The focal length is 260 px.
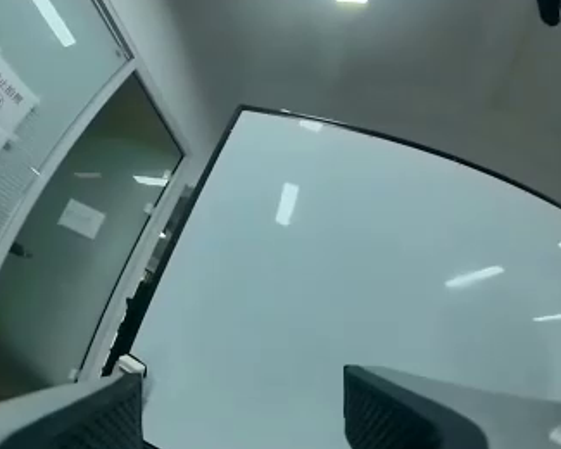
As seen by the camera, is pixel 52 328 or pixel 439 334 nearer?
pixel 439 334

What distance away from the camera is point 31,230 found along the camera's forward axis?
112.5 cm

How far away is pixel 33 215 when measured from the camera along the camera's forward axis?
1124 millimetres

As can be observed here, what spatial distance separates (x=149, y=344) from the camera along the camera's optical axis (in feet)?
1.474

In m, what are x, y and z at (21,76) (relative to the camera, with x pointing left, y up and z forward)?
(1.076, 0.685, 0.722)

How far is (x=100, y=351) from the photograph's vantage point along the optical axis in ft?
4.762

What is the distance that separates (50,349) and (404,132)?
3.119 meters

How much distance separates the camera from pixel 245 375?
434mm

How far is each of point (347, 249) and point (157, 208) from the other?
176.3cm

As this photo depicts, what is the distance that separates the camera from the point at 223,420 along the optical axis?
39.5cm

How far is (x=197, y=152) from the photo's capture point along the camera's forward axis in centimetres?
223.9

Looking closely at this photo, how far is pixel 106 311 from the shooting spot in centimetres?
153.2

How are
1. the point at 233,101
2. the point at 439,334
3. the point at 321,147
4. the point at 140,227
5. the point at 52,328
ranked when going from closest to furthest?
the point at 439,334, the point at 321,147, the point at 52,328, the point at 140,227, the point at 233,101

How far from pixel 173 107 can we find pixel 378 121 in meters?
1.623

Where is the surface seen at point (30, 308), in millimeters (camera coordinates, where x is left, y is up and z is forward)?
(1531, -497, 1110)

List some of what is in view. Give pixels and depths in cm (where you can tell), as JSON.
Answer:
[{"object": "box", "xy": [128, 368]}, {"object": "whiteboard", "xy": [371, 327], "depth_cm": 47.8}]

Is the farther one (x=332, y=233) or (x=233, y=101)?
(x=233, y=101)

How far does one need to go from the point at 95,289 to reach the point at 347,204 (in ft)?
5.934
